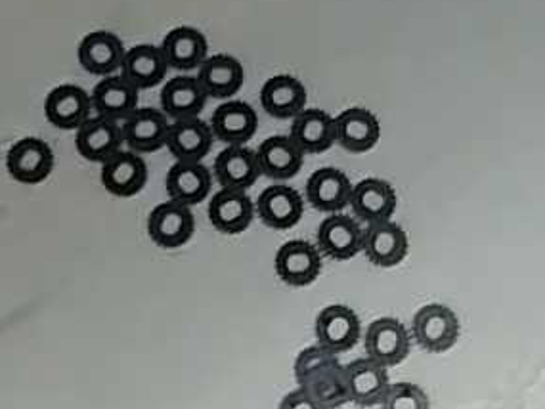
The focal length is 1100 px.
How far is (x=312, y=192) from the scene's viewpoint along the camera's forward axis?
25.6cm

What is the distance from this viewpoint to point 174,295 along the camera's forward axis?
0.833 ft

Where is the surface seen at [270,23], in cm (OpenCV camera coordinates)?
(-0.1, -4.3, 26.3)

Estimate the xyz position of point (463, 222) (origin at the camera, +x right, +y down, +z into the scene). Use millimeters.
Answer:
(44, 4, 254)

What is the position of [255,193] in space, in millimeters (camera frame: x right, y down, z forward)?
(-4, -2, 256)

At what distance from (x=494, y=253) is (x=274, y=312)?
0.172 feet

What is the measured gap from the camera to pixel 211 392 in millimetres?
250

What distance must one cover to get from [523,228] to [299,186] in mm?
53

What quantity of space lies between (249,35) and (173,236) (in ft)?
0.167

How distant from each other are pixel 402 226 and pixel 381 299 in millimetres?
17

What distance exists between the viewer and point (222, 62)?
0.856 feet

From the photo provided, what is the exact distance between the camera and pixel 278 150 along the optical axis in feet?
0.845

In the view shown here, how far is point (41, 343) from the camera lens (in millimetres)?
254

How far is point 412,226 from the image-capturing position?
0.253 metres

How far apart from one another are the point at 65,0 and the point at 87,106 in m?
0.026

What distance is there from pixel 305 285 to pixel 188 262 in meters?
0.027

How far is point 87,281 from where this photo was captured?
10.07 inches

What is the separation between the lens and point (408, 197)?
0.254m
